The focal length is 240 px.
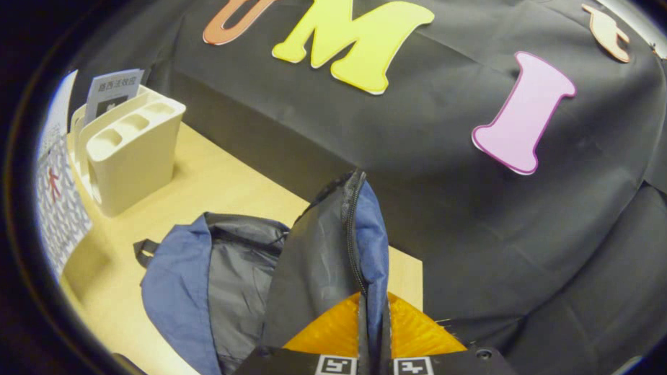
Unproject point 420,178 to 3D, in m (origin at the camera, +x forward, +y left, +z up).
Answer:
(0.516, -0.196, 0.027)

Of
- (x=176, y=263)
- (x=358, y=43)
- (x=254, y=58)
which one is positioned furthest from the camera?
(x=254, y=58)

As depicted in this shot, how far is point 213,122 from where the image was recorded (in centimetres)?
74.6

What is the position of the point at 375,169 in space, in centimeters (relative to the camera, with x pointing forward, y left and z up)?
(55.4, -9.8, 4.9)

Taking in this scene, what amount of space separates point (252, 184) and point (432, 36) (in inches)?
25.06

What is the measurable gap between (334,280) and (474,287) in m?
0.591

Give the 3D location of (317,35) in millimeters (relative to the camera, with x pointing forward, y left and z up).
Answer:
(516, 63, 464)

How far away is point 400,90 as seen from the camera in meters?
0.478

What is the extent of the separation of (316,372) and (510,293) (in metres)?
0.695

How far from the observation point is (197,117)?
759 mm

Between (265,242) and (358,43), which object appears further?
(358,43)

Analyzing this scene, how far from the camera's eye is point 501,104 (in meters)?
0.385

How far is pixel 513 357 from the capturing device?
1.151 ft

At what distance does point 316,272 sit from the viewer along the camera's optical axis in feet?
0.495

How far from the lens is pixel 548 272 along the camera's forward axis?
0.398 m

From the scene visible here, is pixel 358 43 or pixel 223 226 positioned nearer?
pixel 223 226

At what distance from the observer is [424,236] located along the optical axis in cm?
56.5

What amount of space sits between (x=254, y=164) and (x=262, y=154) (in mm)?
58

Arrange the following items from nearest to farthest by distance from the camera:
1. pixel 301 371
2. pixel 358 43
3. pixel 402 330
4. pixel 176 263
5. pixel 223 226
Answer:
pixel 301 371 < pixel 402 330 < pixel 176 263 < pixel 223 226 < pixel 358 43

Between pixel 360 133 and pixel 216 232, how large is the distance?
15.50 inches

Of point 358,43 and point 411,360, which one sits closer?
point 411,360

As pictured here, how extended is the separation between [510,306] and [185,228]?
2.798 ft

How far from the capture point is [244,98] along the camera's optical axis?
65.0cm
